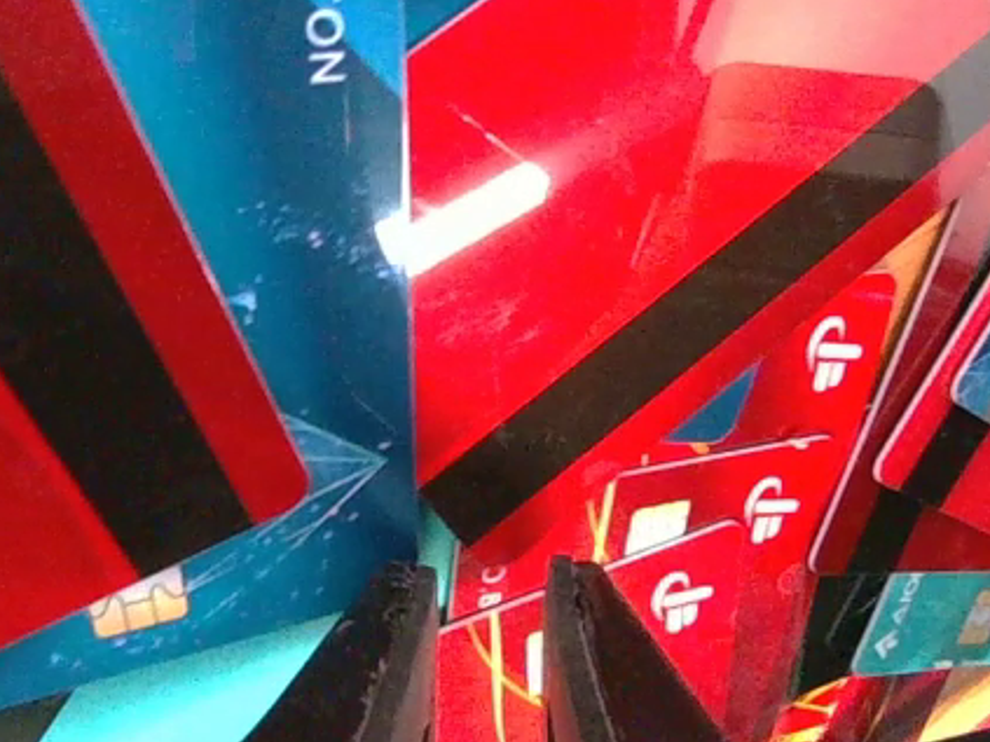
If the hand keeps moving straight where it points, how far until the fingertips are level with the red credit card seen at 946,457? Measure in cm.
3.5 cm
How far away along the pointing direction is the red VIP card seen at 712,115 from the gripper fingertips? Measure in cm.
1.7 cm
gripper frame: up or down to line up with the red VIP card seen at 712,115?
up
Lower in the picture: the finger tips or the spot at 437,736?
the spot at 437,736
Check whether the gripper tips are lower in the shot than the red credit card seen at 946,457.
yes
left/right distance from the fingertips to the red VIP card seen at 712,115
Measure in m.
right 0.021 m
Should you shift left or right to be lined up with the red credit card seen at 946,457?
right
